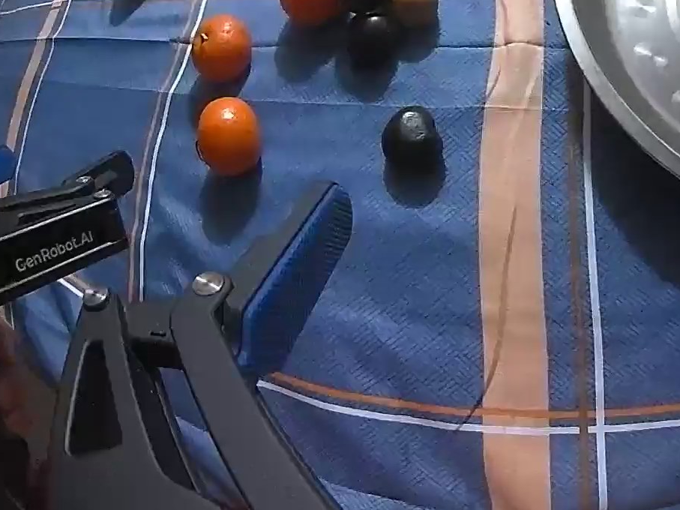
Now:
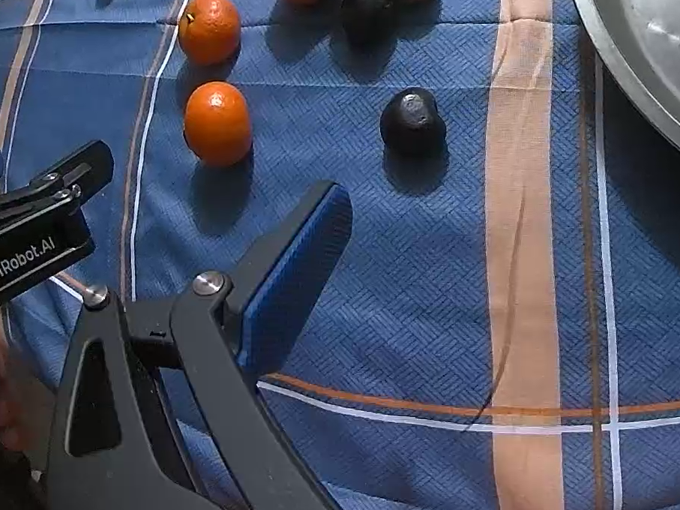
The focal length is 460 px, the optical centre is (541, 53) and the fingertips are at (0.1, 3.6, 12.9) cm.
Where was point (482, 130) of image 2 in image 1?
[477, 146]
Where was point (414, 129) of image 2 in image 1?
[413, 144]
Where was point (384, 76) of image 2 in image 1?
[386, 95]
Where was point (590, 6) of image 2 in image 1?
[577, 31]
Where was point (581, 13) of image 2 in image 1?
[568, 37]
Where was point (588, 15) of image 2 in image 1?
[575, 39]
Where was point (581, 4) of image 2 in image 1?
[569, 29]
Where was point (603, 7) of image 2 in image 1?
[590, 32]
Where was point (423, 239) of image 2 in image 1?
[421, 247]
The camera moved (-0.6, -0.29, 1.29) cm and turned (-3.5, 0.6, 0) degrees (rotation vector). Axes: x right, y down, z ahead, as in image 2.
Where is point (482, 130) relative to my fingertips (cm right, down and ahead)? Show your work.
In image 1: (477, 146)
Lens distortion: too large to triangulate
Depth ≈ 18.6 cm
Right of the camera = (x - centre x) × depth / focal length = (482 - 541) × 18.6 / 460 = -2.4 cm
Down from the camera = (y - centre y) × depth / focal length = (130 - 53) × 18.6 / 460 = 3.1 cm
Offset = (right, down, depth) - fingertips = (-2.4, 3.1, 18.6) - (0.1, 3.6, 12.9) = (-2.5, -0.5, 5.7) cm
Would the fingertips close on that exact spot? no
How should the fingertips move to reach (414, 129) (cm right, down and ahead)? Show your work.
In image 1: (413, 144)
Lens distortion: too large to triangulate
Depth ≈ 16.9 cm
Right of the camera ≈ -4.8 cm
Down from the camera ≈ 2.9 cm
Offset = (right, down, depth) - fingertips = (-4.8, 2.9, 16.9) - (0.1, 3.6, 12.9) = (-4.9, -0.7, 4.0) cm
Would the fingertips close on that exact spot? no
